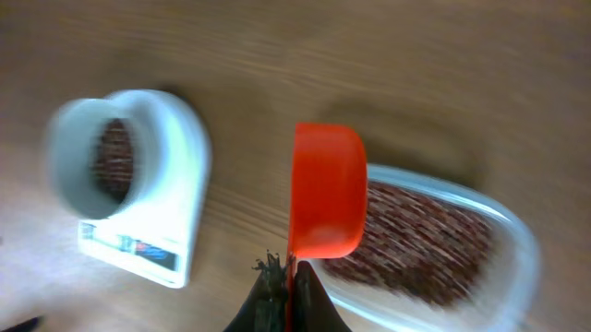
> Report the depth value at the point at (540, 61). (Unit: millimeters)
264 mm
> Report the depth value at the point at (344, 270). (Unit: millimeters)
263 mm
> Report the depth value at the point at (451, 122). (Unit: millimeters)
284 mm
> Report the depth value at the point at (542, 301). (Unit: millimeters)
268 mm
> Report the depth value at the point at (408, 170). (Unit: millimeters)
294 mm
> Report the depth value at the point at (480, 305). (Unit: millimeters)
235 mm
